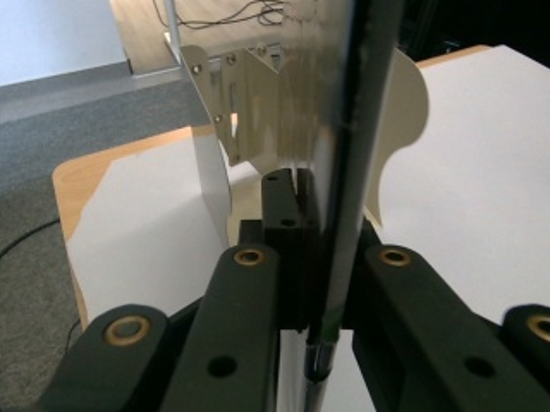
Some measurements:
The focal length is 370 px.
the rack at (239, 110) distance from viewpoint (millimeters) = 348
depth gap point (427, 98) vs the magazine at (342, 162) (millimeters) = 232
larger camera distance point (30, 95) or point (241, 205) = point (30, 95)
